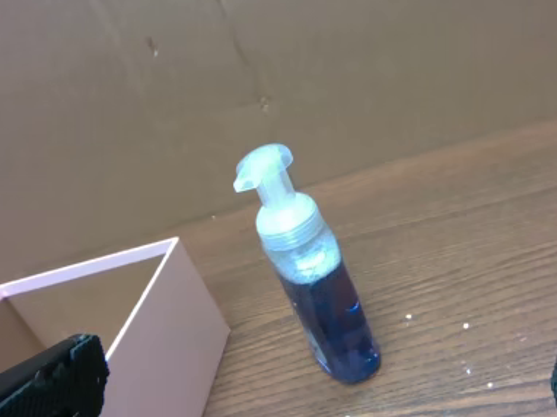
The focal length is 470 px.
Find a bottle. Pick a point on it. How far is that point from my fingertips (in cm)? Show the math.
Where the fingertips would meet: pixel (321, 364), depth ≈ 9.5 cm
Bottle: pixel (295, 235), depth ≈ 28.5 cm
Ahead = object depth − fingertip depth = 28.5 − 9.5 = 19.0 cm
Right of the fingertips ≈ -1.6 cm
Down from the fingertips ≈ -0.8 cm
Total distance = √(ahead² + right² + down²) = √(19.0² + (-1.6)² + (-0.8)²) = 19.1 cm
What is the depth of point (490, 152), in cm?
55.8
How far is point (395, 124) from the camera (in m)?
0.601
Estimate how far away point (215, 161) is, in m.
0.633
